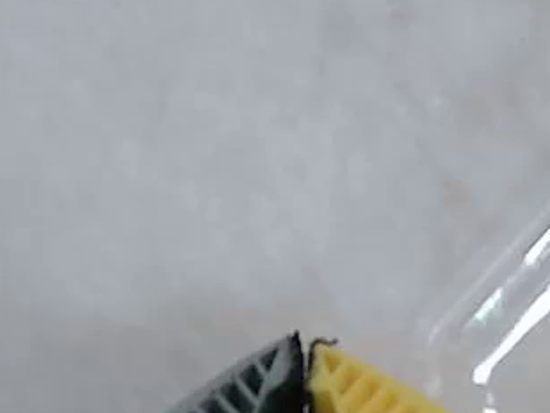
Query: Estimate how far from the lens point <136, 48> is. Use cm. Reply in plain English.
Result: The camera sees point <136, 48> at a depth of 15.7 centimetres.
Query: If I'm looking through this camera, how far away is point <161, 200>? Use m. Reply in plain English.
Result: From the lens, point <161, 200> is about 0.151 metres away.
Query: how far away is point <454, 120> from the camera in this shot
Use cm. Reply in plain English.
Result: From the viewpoint of this photo, point <454, 120> is 14.5 centimetres away.
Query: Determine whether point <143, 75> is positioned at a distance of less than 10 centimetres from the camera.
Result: Nope.
